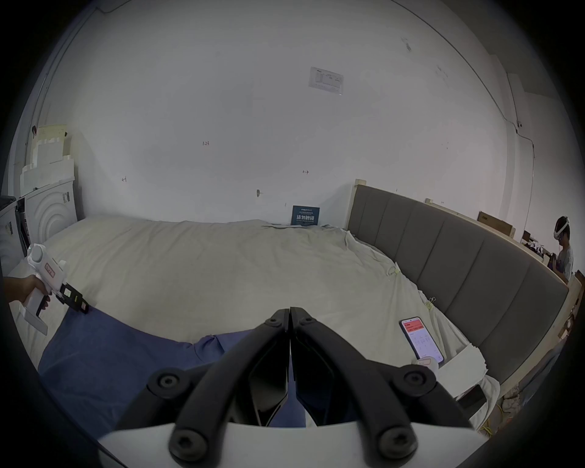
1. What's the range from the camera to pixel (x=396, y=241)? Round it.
Looks like 62 centimetres.
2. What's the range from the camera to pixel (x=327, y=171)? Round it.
Looks like 102 centimetres.
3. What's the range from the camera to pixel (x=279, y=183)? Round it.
Looks like 100 centimetres.
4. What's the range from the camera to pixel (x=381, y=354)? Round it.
Looks like 29 centimetres.
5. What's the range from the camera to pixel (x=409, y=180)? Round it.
Looks like 113 centimetres.
